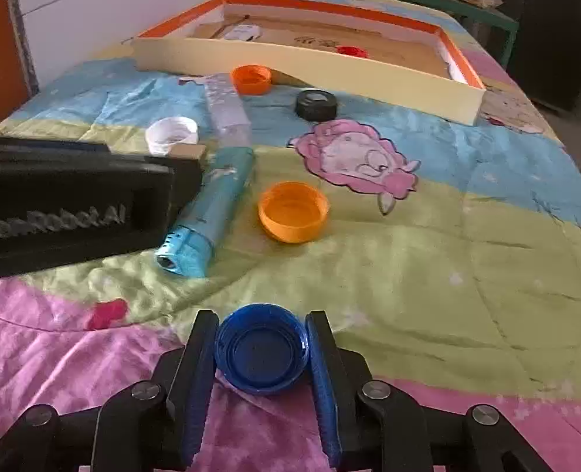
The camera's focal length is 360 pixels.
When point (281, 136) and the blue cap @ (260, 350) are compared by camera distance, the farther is point (281, 136).
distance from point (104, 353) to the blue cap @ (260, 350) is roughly 5.8 cm
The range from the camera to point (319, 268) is 15.1 cm.
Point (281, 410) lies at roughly 10.9 cm from the camera.
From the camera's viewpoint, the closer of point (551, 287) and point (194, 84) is point (551, 287).
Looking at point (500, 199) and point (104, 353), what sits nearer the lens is point (104, 353).
